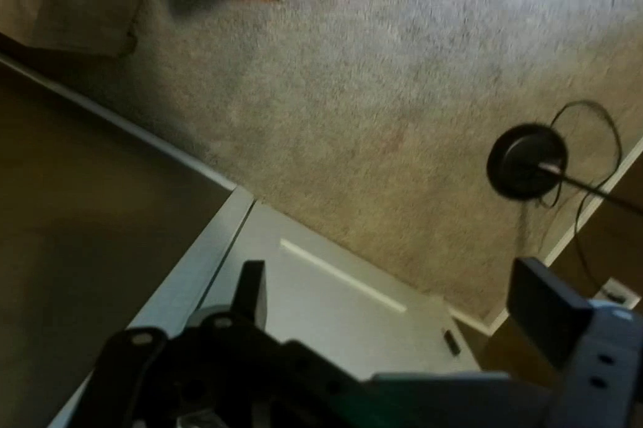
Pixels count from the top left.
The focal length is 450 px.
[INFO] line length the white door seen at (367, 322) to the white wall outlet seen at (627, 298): 55.5 cm
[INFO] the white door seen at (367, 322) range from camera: 94.7 cm
